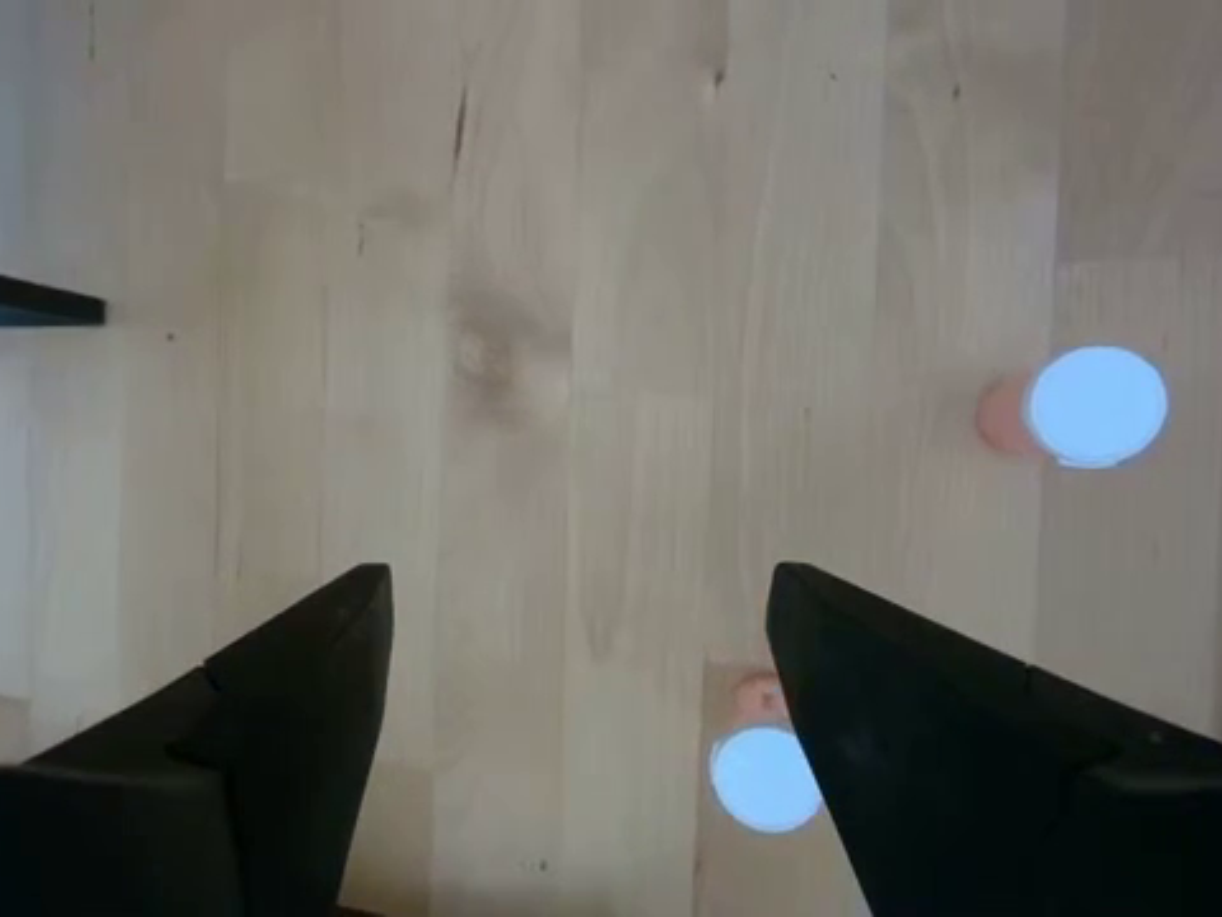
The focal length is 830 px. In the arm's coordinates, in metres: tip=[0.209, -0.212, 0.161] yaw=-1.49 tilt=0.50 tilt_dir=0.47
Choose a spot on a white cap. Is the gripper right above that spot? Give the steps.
White cap: pixel (1095, 396)
Spot straight below the gripper: (633, 580)
Offset right in the picture: about 0.105 m
Offset up in the picture: about 0.041 m
Picture right, in the arm's axes = (cos(yaw), sin(yaw)) = (cos(-1.49), sin(-1.49)) = (0.081, -0.997)
Picture up, in the arm's axes = (-sin(yaw), cos(yaw)) = (0.997, 0.081)
Move = offset right * picture right + offset up * picture up = 0.105 * (0.081, -0.997) + 0.041 * (0.997, 0.081) = (0.049, -0.101) m
New position = tip + move = (0.209, -0.212) + (0.049, -0.101) = (0.258, -0.313) m
Distance to move = sqrt(0.049^2 + (-0.101)^2) = 0.112 m
Lined up (within 0.02 m)? 0.112 >= 0.02, so no
